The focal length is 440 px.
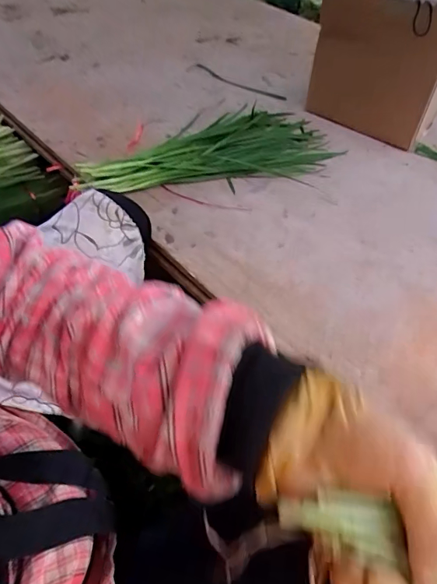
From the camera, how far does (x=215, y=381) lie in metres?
0.223

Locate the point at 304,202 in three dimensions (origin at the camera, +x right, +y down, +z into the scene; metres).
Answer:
(0.128, -0.134, 0.661)

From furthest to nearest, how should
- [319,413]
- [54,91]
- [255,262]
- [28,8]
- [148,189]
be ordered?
1. [28,8]
2. [54,91]
3. [148,189]
4. [255,262]
5. [319,413]

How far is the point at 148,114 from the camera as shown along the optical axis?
0.785 m

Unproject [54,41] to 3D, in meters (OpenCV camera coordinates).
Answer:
(-0.376, -0.572, 1.011)

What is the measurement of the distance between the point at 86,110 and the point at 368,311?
0.638 m

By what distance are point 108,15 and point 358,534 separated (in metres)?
1.324

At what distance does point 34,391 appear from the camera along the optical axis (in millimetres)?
466

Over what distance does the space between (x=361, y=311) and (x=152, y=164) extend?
36.4cm

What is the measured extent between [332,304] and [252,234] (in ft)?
0.505

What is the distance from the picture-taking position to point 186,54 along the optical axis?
39.76 inches

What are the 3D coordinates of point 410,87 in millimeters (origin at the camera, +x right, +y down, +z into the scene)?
(371, -395, 856)

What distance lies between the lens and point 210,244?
611 millimetres

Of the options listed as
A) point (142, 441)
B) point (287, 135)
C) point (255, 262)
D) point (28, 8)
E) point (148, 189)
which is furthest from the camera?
point (28, 8)

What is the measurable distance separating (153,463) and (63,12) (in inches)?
49.38

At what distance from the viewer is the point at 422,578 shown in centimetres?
17.9

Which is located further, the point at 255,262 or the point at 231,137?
the point at 231,137

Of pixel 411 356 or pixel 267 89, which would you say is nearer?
pixel 411 356

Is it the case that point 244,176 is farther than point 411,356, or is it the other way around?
point 244,176

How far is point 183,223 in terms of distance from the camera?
0.637m

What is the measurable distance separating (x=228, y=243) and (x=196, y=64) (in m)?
0.580

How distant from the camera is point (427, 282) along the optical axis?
1.868 feet

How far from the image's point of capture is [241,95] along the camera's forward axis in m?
0.931
